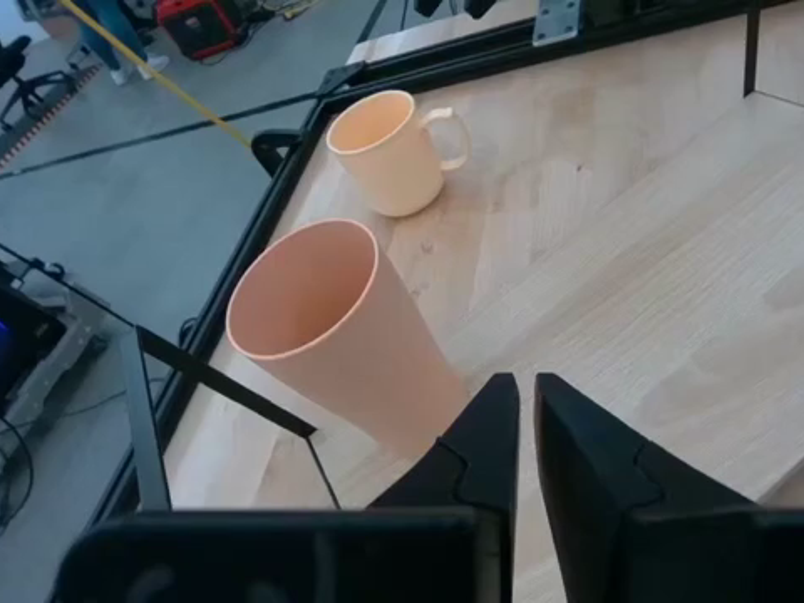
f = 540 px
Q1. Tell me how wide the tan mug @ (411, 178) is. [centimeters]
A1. 10.5cm

